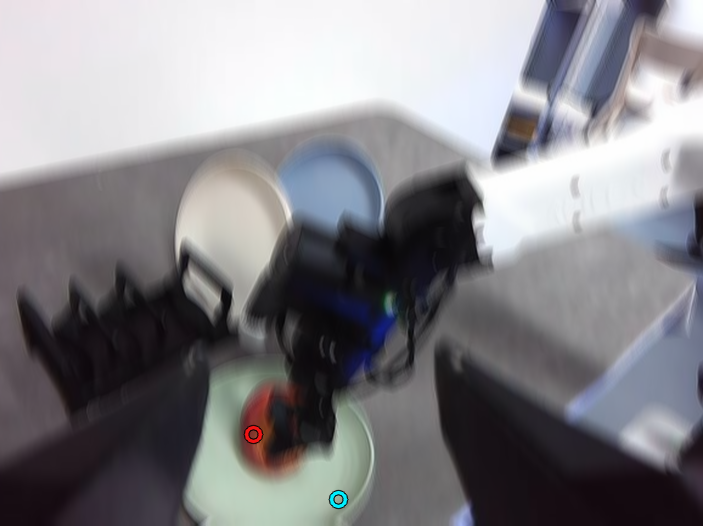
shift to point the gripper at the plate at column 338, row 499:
Right: 1 centimetre, down: 33 centimetres
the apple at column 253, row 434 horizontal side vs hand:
Left
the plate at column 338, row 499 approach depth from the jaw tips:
29 centimetres
